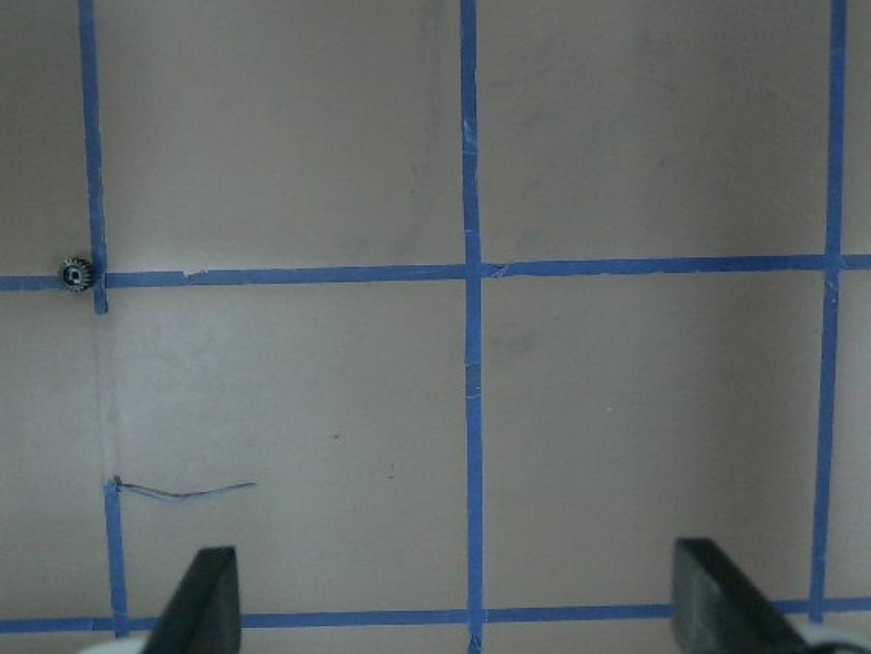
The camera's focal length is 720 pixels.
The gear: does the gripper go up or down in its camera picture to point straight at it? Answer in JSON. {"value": "up"}
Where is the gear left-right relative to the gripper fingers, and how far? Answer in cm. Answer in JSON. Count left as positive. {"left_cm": 22.3}
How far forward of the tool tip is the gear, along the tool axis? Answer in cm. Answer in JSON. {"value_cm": 31.2}
